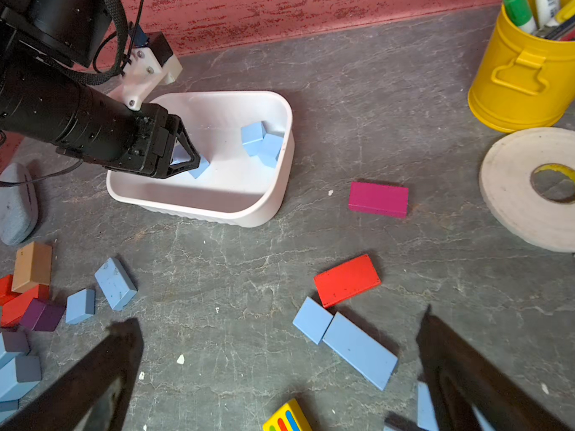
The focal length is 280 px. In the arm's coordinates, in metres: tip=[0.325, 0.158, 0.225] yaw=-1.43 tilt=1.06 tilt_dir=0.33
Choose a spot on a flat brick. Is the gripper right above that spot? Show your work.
Flat brick: at (358, 350)
Going straight down, the gripper lands at: (346, 357)
Offset right in the image ≈ 0.011 m
Offset up in the image ≈ 0.006 m
Image right, in the arm's axes = (cos(yaw), sin(yaw)) = (cos(-1.43), sin(-1.43)) = (0.140, -0.990)
Image up, in the arm's axes = (-sin(yaw), cos(yaw)) = (0.990, 0.140)
Move = offset right · image right + offset up · image up = 0.011 · (0.140, -0.990) + 0.006 · (0.990, 0.140) = (0.007, -0.010) m
New position = tip + move = (0.325, 0.158) + (0.007, -0.010) = (0.332, 0.148) m
Length of the move = √(0.007² + (-0.010)²) = 0.012 m
Lined up (within 0.02 m)? 0.012 < 0.02, so yes
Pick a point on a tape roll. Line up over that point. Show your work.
Tape roll: at (564, 190)
Going straight down, the gripper lands at: (346, 357)
Offset right in the image ≈ 0.223 m
Offset up in the image ≈ 0.130 m
Image right, in the arm's axes = (cos(yaw), sin(yaw)) = (cos(-1.43), sin(-1.43)) = (0.140, -0.990)
Image up, in the arm's axes = (-sin(yaw), cos(yaw)) = (0.990, 0.140)
Move = offset right · image right + offset up · image up = 0.223 · (0.140, -0.990) + 0.130 · (0.990, 0.140) = (0.160, -0.203) m
New position = tip + move = (0.325, 0.158) + (0.160, -0.203) = (0.485, -0.045) m
Length of the move = √(0.160² + (-0.203)²) = 0.258 m
Lined up before moving (within 0.02 m)? 0.258 ≥ 0.02, so no
